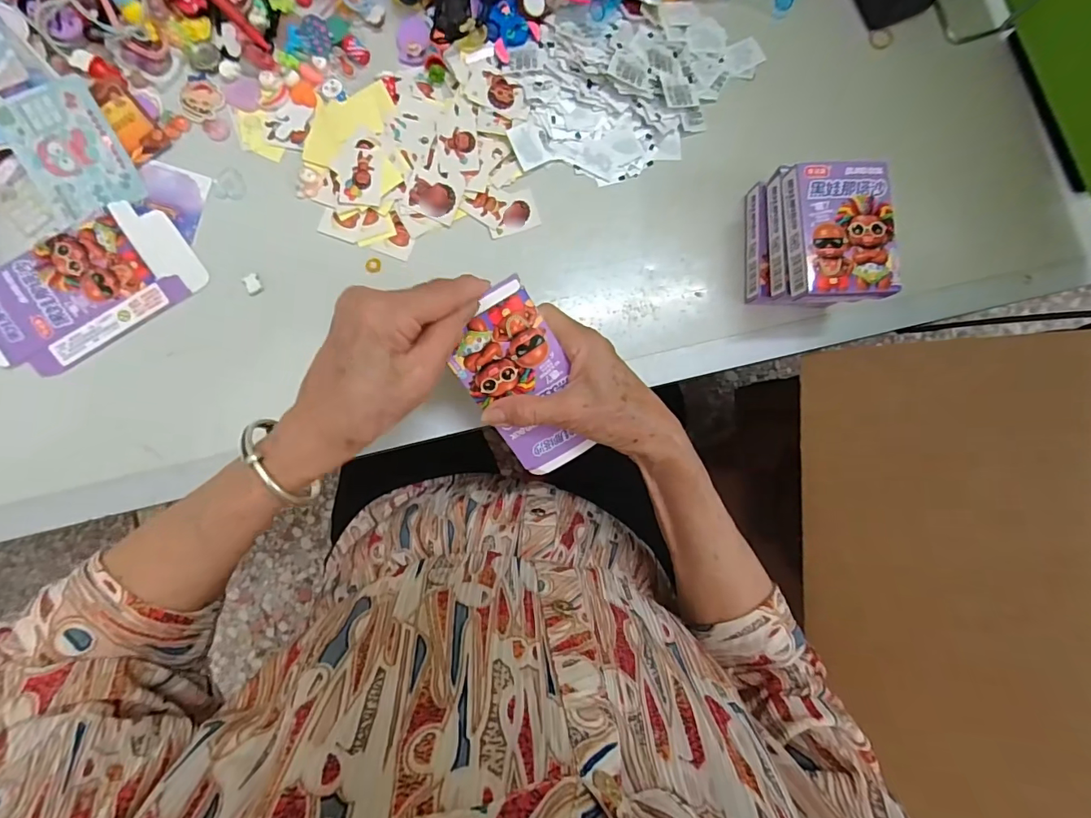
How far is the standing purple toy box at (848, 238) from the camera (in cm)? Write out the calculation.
Edge pixels: (840, 162), (840, 298)
Actual size ≈ 9.3 cm
Size in the image = 298 - 162 = 136 px
Focal length ≈ 480 px
Distance = focal length * actual size / size in the image = 480 * 9.3 / 136 = 32.8 cm
